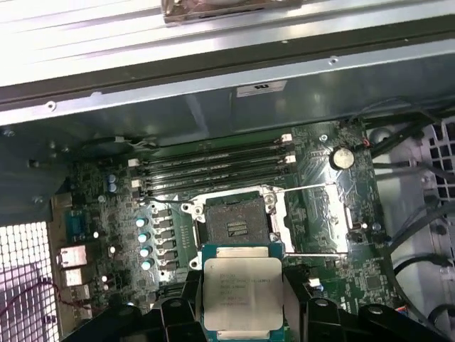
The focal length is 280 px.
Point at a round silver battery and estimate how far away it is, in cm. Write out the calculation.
Pixel: (342, 157)
Edges: (329, 158), (355, 158)
Size in pixels = 355 - 329 = 26 px
Real size ≈ 2.4 cm
Depth = focal length × real size / size in pixels = 280 × 2.4 / 26 = 25.8 cm
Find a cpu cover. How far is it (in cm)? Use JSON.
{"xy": [340, 206], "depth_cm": 27.6}
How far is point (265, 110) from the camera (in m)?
0.224
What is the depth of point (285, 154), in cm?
27.1
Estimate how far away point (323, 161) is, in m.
0.280
